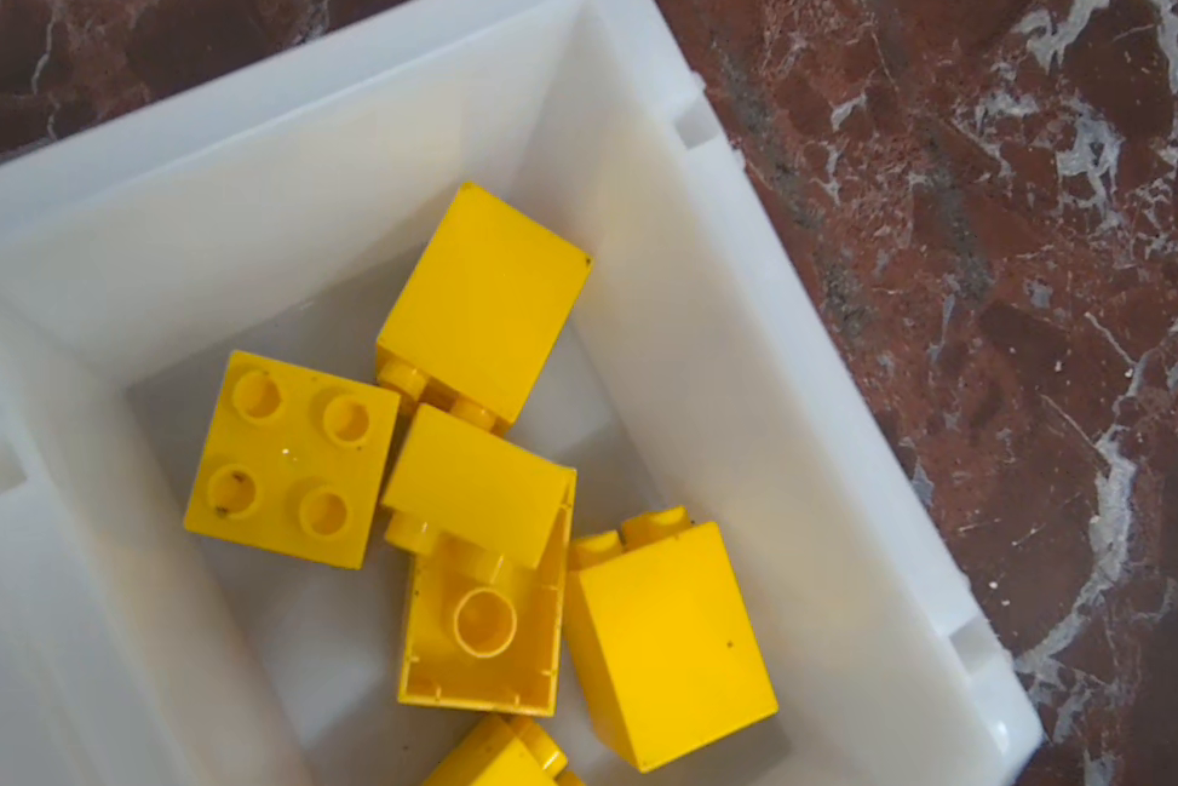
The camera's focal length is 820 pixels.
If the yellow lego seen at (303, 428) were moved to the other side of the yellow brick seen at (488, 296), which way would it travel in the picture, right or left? right
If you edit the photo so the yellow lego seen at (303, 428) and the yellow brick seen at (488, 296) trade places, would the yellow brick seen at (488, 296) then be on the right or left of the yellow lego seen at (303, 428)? left
